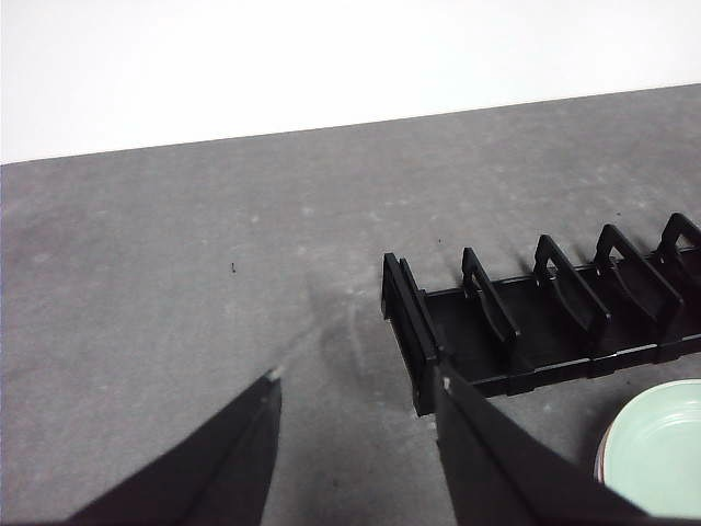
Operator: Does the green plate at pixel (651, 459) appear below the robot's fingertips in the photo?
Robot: Yes.
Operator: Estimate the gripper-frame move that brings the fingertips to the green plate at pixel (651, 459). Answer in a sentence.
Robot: You'd move 8.9 inches to the right, 8.1 inches down and 8.0 inches forward.
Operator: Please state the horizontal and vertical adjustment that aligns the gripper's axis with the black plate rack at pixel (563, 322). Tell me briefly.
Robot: Shift 7.5 inches to the right and 5.7 inches down.
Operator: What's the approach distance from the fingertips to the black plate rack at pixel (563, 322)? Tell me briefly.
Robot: It's 12.4 inches.
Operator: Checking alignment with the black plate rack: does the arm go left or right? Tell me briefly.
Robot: Right for the black plate rack.
